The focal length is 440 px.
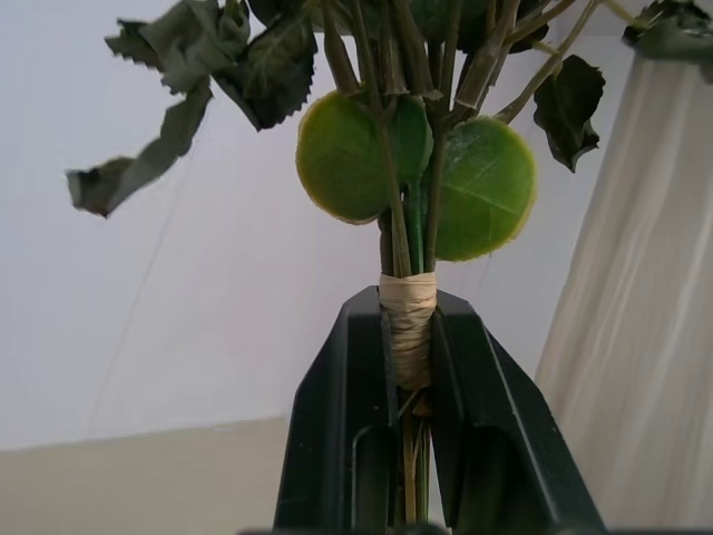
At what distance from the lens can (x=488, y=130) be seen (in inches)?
3.39

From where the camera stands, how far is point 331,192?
86 mm

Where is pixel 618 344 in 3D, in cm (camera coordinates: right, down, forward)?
(74.0, 21.2, 123.2)

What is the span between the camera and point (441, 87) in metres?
0.084

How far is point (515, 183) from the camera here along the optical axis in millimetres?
86

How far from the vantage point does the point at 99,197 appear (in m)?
0.089

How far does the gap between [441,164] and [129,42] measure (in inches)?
2.59

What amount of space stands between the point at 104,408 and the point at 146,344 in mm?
92

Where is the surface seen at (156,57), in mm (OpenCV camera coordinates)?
(-40, -42, 86)

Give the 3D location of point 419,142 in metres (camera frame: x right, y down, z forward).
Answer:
(0.012, -0.024, 0.082)

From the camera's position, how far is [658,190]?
1.170m

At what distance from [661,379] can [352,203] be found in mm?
1382

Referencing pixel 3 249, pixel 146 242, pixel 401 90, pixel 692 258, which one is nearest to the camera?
pixel 401 90

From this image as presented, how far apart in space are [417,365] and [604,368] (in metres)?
1.389

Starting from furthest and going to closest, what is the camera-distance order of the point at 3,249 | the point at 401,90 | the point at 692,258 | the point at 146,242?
1. the point at 692,258
2. the point at 146,242
3. the point at 3,249
4. the point at 401,90

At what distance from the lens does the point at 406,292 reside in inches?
3.30

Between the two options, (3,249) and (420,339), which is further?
(3,249)

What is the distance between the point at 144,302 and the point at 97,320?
58 millimetres

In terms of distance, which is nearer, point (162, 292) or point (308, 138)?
point (308, 138)

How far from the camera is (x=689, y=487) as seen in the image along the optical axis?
1.108m

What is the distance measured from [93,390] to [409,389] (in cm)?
57.5

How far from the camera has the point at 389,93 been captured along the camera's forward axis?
3.18 inches

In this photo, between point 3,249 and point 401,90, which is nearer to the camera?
point 401,90
